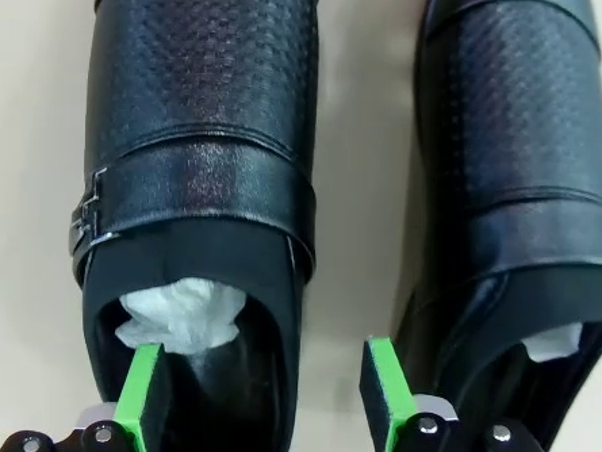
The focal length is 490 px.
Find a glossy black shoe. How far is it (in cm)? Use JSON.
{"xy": [206, 58], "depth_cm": 13.8}
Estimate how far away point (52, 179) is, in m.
0.214
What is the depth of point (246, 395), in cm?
14.8
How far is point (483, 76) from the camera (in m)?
0.152
